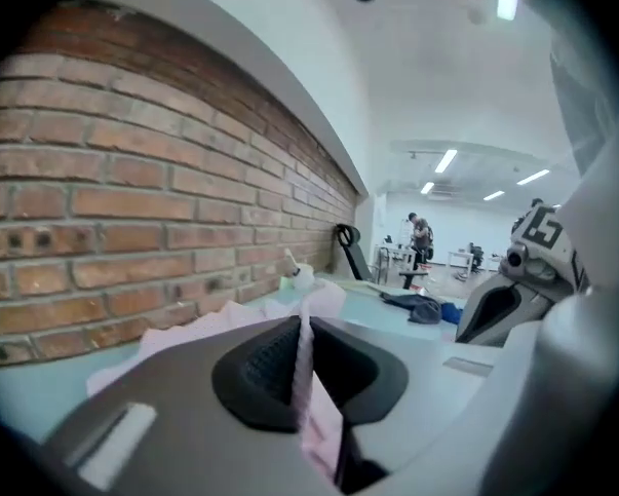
Prompt: Let me know the depth of point (343,241). Give it in cm. Digits only.
Response: 111.7

Prompt: Let me know the depth of point (434,198). Give it in cm. Digits only.
Response: 321.6

Prompt: Let me know the depth of point (202,217). Give it in cm. Digits only.
Response: 29.6

Prompt: Let me know the depth of point (165,221). Give it in cm. Digits only.
Response: 22.6

Prompt: Let me know the depth of point (227,169). Give it in cm. Digits only.
Response: 32.9

Prompt: Let me know the depth of point (260,134). Give it in cm. Digits only.
Response: 39.3

Prompt: point (431,202) further than 210 cm from cam
Response: Yes

Prompt: Say how far point (431,202) is from point (202,217). Give it in cm. Digits only.
Response: 456.2

